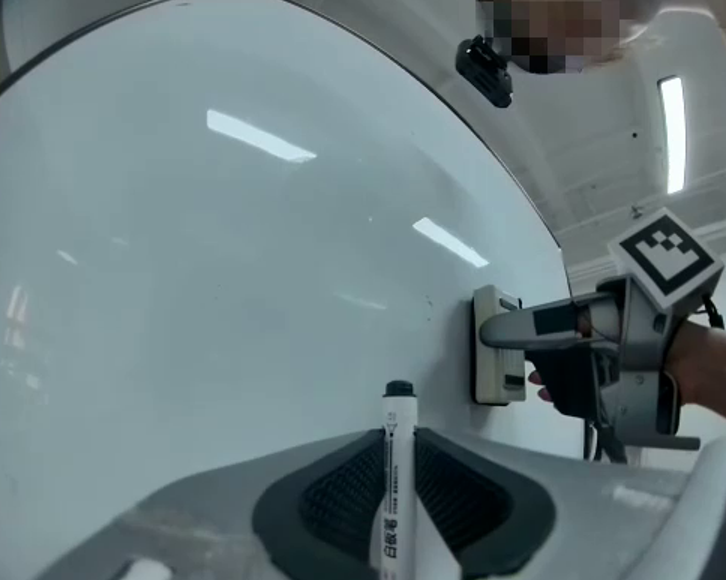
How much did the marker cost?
The photo gives no way to tell its price.
Measure how far point (315, 364) and the whiteboard located at (176, 300) are from each other. Use metres.
Around 0.076 m
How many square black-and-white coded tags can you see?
Just one
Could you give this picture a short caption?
Wiping a board with a hand-held gripper
Judging by depth only, is point (378, 300) nearer to the viewer than the whiteboard located at (176, 300)?
No
